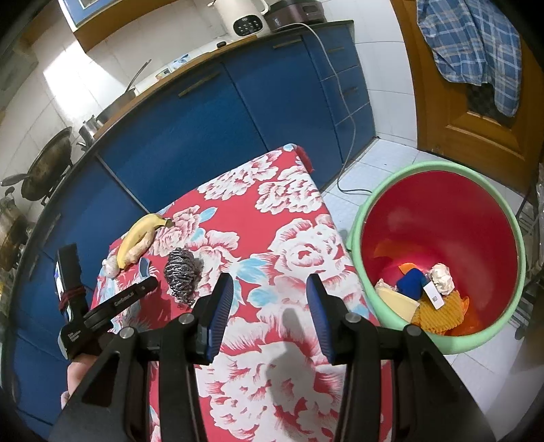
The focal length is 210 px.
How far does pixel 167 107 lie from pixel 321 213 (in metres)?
0.538

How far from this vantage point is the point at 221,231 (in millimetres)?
299

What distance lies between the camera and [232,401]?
5.47 inches

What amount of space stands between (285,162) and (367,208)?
16.8cm

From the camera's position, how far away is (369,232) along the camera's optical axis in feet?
0.849

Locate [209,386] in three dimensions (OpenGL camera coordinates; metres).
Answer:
(-0.061, -0.160, -0.155)

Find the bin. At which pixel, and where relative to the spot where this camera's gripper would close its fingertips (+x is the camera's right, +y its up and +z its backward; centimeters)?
(438, 177), offset (24.4, 10.6, -9.7)

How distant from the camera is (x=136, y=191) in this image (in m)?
0.534

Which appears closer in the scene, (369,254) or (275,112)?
(369,254)

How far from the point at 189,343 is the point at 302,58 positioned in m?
0.926

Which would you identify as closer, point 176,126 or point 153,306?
point 153,306

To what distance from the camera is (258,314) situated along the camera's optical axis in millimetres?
192

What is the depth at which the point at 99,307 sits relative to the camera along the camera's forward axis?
0.146 m

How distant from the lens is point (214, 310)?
3.35 inches

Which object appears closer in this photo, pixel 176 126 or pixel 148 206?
pixel 176 126

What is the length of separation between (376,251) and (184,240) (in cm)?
32.7

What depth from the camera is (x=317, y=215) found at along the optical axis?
0.801ft

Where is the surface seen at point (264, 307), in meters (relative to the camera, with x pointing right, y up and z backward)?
(-0.006, -0.082, -0.195)
